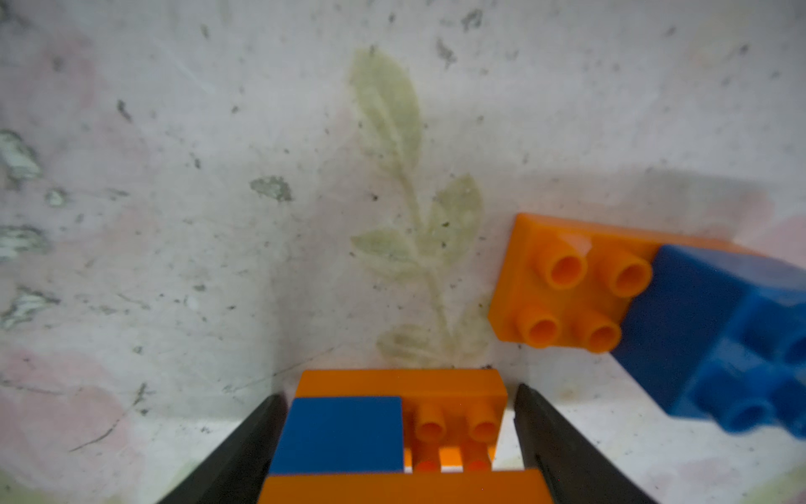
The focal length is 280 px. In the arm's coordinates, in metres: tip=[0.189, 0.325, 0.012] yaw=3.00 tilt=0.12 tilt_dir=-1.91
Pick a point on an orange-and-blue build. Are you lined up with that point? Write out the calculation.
Orange-and-blue build: pixel (454, 383)
Going straight down, the gripper lands at: (400, 407)
Error right in the image ≈ 0.016 m
Error up in the image ≈ 0.013 m
Image right, in the arm's axes = (cos(yaw), sin(yaw)) = (cos(3.00), sin(3.00)) = (-0.990, 0.141)
Image up, in the arm's axes = (-sin(yaw), cos(yaw)) = (-0.141, -0.990)
Move = error right × image right + error up × image up = 0.016 × (-0.990, 0.141) + 0.013 × (-0.141, -0.990) = (-0.018, -0.011) m
New position = tip + move = (0.189, 0.325) + (-0.018, -0.011) = (0.171, 0.314) m
Length of the move = √((-0.018)² + (-0.011)²) = 0.021 m
Lined up (within 0.02 m)? 0.021 ≥ 0.02, so no
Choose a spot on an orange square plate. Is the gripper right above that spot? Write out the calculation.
Orange square plate: pixel (563, 296)
Going straight down, the gripper lands at: (400, 407)
Error right in the image ≈ 0.040 m
Error up in the image ≈ 0.046 m
Image right, in the arm's axes = (cos(yaw), sin(yaw)) = (cos(3.00), sin(3.00)) = (-0.990, 0.141)
Image up, in the arm's axes = (-sin(yaw), cos(yaw)) = (-0.141, -0.990)
Move = error right × image right + error up × image up = 0.040 × (-0.990, 0.141) + 0.046 × (-0.141, -0.990) = (-0.046, -0.040) m
New position = tip + move = (0.189, 0.325) + (-0.046, -0.040) = (0.143, 0.285) m
Length of the move = √((-0.046)² + (-0.040)²) = 0.061 m
Lined up (within 0.02 m)? 0.061 ≥ 0.02, so no
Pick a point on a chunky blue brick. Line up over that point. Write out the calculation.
Chunky blue brick: pixel (706, 332)
Going straight down, the gripper lands at: (400, 407)
Error right in the image ≈ 0.060 m
Error up in the image ≈ 0.046 m
Image right, in the arm's axes = (cos(yaw), sin(yaw)) = (cos(3.00), sin(3.00)) = (-0.990, 0.141)
Image up, in the arm's axes = (-sin(yaw), cos(yaw)) = (-0.141, -0.990)
Move = error right × image right + error up × image up = 0.060 × (-0.990, 0.141) + 0.046 × (-0.141, -0.990) = (-0.066, -0.037) m
New position = tip + move = (0.189, 0.325) + (-0.066, -0.037) = (0.123, 0.288) m
Length of the move = √((-0.066)² + (-0.037)²) = 0.076 m
Lined up before moving (within 0.02 m)? 0.076 ≥ 0.02, so no
